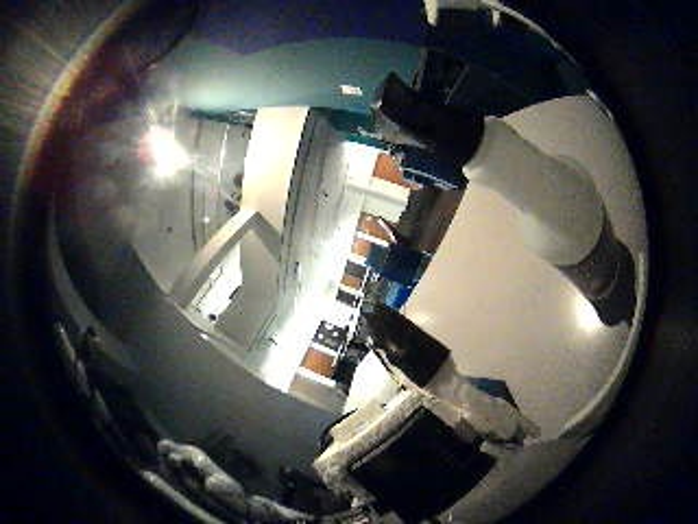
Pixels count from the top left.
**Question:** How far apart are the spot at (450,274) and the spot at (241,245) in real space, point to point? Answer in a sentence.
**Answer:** The direct distance between the spot at (450,274) and the spot at (241,245) works out to 4.81 m.

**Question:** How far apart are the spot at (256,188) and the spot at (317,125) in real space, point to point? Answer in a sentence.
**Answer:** The direct distance between the spot at (256,188) and the spot at (317,125) works out to 2.11 m.

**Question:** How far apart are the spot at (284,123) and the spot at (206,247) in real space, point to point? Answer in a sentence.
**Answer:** The direct distance between the spot at (284,123) and the spot at (206,247) works out to 3.20 m.

